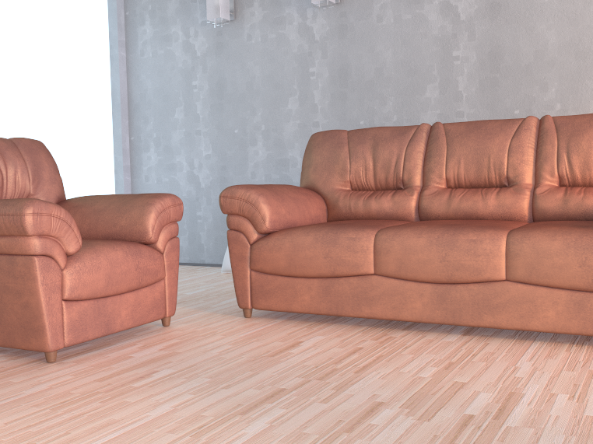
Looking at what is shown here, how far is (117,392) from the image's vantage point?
7.25 ft

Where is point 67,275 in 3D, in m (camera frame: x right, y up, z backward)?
(-0.87, -0.20, -2.61)

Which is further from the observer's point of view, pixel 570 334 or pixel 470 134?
pixel 470 134

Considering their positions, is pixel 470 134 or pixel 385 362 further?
pixel 470 134

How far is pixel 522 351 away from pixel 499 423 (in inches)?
32.8

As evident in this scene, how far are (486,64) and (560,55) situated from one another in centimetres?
44

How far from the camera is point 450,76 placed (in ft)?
15.0

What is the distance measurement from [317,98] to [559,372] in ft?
10.2

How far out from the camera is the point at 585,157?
3.26m

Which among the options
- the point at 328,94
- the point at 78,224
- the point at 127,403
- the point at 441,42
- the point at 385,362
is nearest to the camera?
the point at 127,403

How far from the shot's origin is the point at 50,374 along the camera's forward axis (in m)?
2.44

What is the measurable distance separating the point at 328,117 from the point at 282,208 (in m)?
1.76

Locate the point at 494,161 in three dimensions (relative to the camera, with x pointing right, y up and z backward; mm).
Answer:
(981, 301, -3442)

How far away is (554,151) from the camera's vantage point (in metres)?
3.33

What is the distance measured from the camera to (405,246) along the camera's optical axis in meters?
2.94

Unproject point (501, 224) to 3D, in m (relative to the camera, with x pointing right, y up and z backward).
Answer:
(0.90, -0.01, -3.04)

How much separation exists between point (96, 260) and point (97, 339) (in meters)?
0.43

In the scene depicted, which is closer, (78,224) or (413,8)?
(78,224)

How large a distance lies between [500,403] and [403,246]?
1024 mm

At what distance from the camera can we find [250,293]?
11.0ft

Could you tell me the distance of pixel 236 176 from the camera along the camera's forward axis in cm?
539

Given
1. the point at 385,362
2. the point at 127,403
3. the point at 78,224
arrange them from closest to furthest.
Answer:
the point at 127,403 < the point at 385,362 < the point at 78,224

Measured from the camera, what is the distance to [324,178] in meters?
3.88
